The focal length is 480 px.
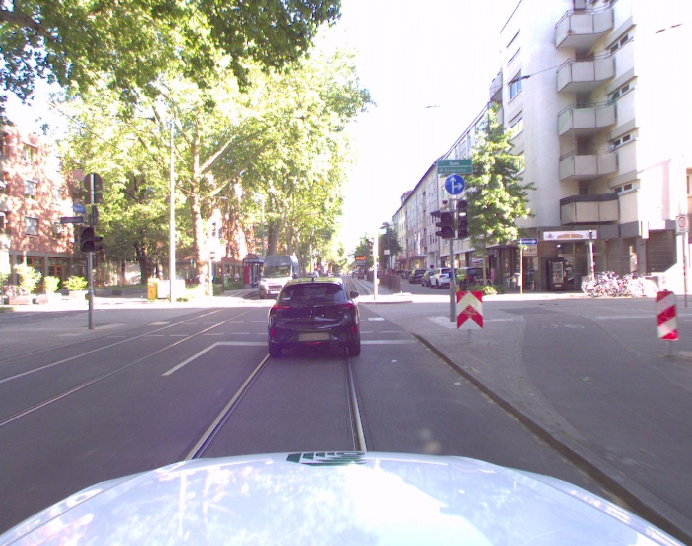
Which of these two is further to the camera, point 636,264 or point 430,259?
point 430,259

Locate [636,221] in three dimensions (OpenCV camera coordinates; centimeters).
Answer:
(1537, -268, 2635)

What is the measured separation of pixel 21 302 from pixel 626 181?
3458 centimetres

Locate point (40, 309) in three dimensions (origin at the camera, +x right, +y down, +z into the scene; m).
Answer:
(-15.53, 1.86, 23.35)

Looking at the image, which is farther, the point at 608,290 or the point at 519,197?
the point at 519,197

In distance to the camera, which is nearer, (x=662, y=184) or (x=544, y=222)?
(x=662, y=184)

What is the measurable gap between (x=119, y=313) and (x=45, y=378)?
1382cm

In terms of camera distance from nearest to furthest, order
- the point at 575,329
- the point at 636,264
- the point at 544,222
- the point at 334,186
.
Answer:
the point at 575,329
the point at 636,264
the point at 544,222
the point at 334,186

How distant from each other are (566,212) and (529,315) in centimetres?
1743

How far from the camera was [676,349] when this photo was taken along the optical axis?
8100 millimetres

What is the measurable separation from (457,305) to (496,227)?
61.4 feet

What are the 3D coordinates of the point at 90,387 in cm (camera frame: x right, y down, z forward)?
(-355, 157, 644)

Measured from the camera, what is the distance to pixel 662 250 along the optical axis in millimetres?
27503

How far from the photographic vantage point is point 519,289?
29.9m

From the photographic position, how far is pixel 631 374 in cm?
644

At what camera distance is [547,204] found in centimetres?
3004

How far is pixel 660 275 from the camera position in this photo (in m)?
26.1

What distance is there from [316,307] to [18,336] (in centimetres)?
954

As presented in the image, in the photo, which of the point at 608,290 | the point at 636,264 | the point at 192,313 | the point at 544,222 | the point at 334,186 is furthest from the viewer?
the point at 334,186

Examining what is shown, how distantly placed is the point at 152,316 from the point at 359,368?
1283cm

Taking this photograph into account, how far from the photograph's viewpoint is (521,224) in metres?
33.3

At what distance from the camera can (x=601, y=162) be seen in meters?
28.2

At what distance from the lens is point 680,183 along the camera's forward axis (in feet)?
85.0
